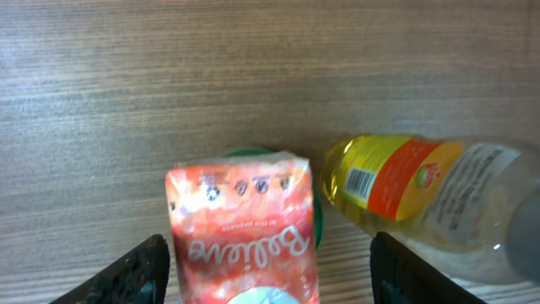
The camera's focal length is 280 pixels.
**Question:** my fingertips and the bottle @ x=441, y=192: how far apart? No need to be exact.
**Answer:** 7 cm.

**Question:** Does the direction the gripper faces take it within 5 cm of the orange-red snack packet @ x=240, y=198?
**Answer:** yes

